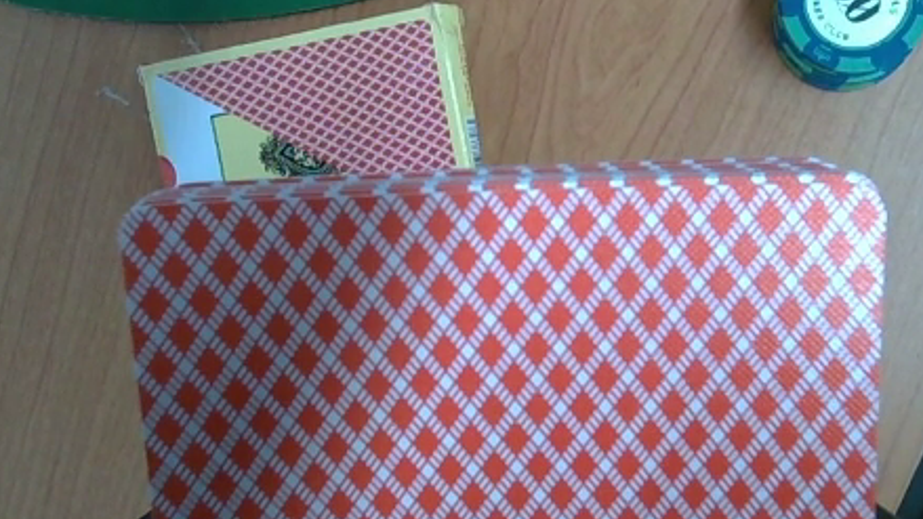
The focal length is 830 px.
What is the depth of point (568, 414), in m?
0.069
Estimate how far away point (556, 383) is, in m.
0.069
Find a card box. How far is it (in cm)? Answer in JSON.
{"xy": [326, 106], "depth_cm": 23.2}
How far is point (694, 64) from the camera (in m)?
0.239
